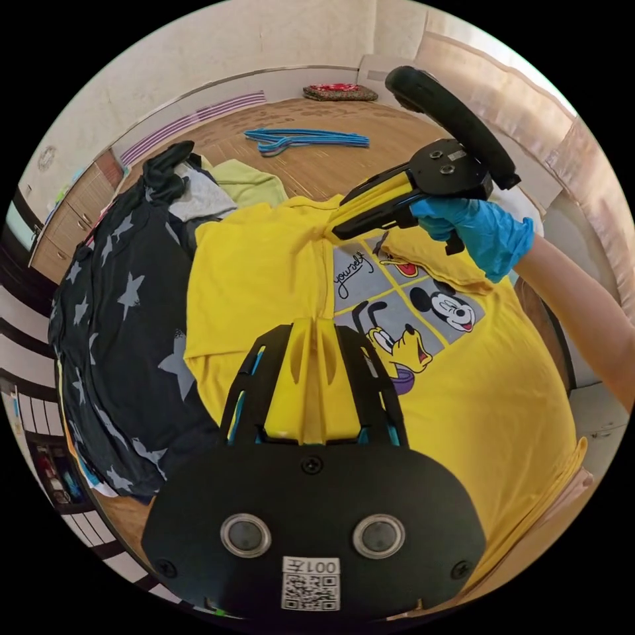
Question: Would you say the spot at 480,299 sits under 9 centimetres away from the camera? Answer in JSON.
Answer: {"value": false}

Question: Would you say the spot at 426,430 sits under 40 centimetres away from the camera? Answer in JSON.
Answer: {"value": true}

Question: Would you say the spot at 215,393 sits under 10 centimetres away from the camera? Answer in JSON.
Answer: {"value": false}

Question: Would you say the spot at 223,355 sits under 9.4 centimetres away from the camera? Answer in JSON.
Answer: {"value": false}

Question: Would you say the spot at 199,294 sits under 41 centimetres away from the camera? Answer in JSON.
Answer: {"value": true}

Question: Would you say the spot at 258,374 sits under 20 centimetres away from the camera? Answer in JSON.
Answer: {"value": true}

